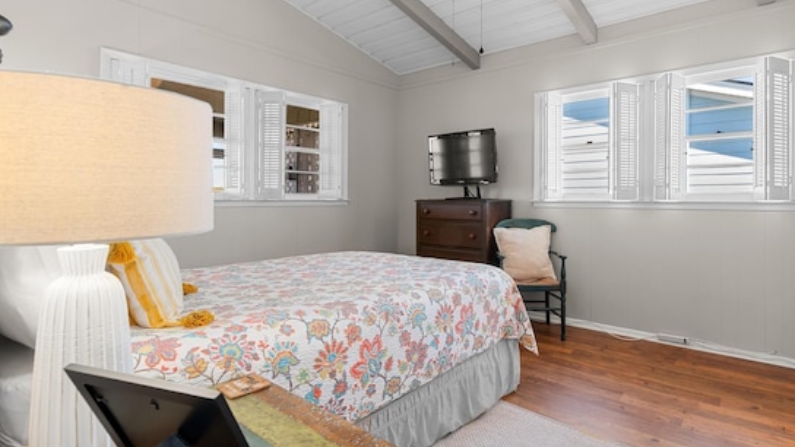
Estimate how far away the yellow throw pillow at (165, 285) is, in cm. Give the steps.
Endpoints: (110, 244), (213, 320)
Physical size ≈ 41.4 cm
Size in pixels = sqrt((213 - 110)^2 + (320 - 244)^2) = 128 px
Focal length ≈ 440 px
Depth = focal length * physical size / size in pixels = 440 * 41.4 / 128 = 142.3 cm
